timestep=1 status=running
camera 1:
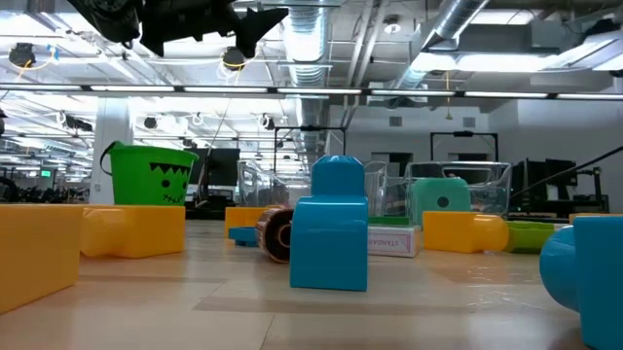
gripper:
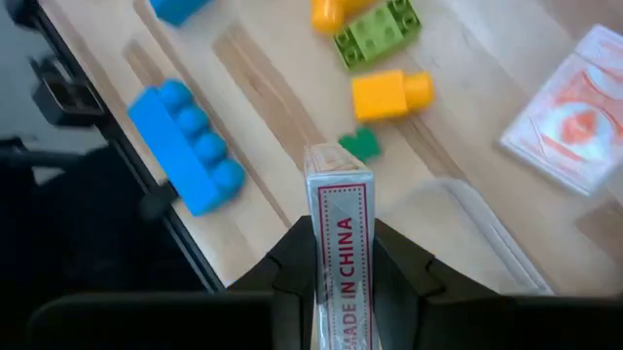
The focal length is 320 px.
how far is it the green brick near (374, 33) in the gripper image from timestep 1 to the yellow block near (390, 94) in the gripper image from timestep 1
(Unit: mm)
Around 51 mm.
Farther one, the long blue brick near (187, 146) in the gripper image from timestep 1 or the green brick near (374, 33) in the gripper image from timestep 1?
The long blue brick.
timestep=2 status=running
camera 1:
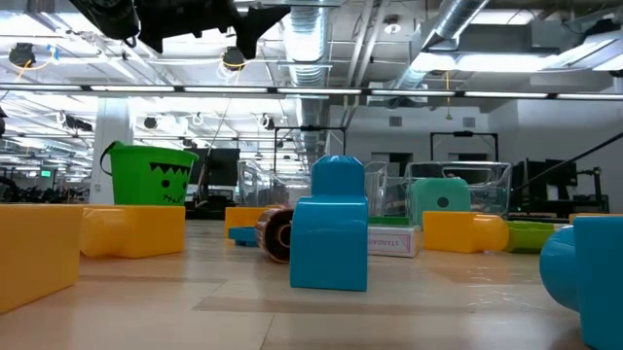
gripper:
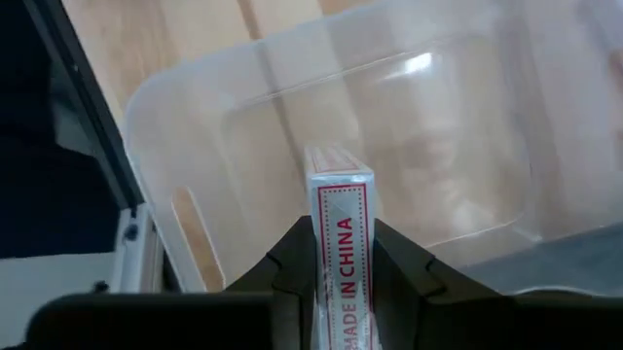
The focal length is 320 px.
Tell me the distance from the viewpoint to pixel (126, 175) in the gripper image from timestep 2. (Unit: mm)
Around 201 mm.
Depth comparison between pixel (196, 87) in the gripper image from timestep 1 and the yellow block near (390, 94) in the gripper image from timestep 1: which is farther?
Pixel (196, 87) in the gripper image from timestep 1.
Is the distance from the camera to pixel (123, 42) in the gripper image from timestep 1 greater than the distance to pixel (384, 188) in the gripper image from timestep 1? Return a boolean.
True
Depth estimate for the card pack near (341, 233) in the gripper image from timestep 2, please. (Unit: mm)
Around 87 mm.
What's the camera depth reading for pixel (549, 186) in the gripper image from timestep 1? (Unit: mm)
Around 232 mm.
